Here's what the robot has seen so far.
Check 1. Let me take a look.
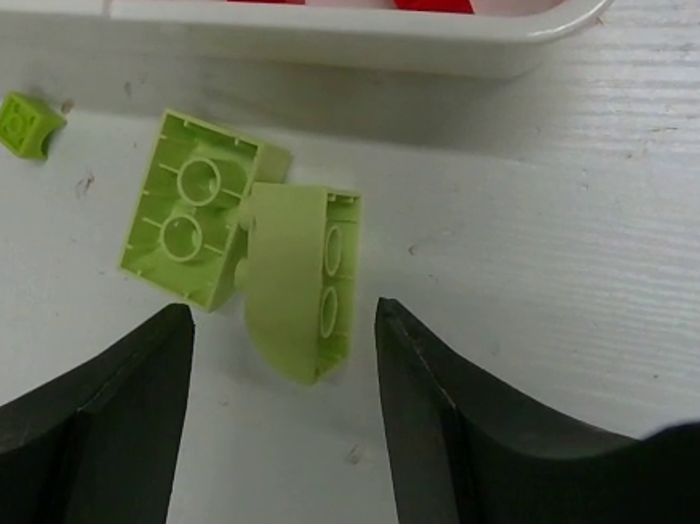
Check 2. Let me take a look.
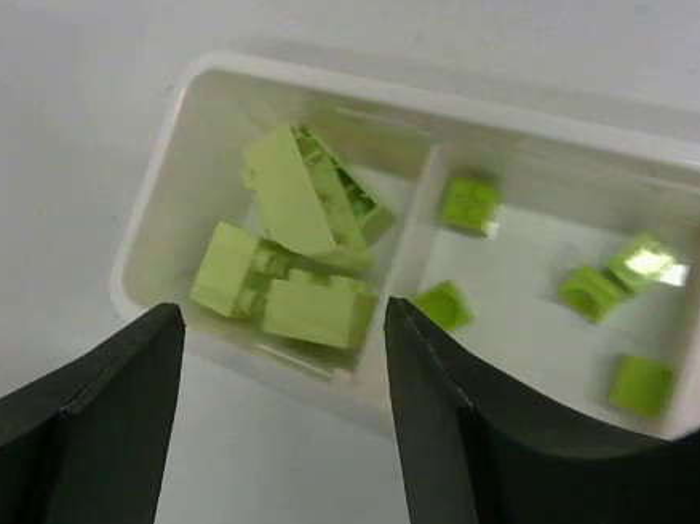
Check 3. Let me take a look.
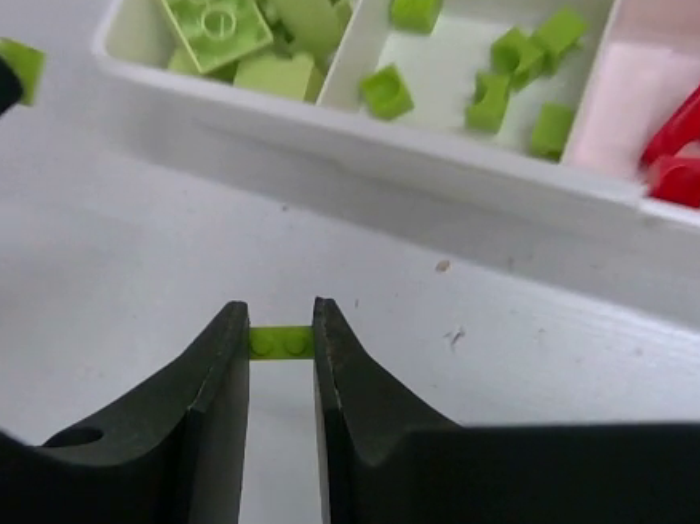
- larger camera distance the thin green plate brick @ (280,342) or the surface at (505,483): The thin green plate brick @ (280,342).
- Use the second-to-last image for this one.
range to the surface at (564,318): 0.220 m.
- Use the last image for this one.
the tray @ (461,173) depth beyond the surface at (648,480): 0.166 m.
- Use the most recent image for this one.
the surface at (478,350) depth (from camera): 0.233 m.
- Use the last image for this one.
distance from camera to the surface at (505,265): 0.237 m.
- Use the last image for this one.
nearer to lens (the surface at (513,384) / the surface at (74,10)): The surface at (513,384).
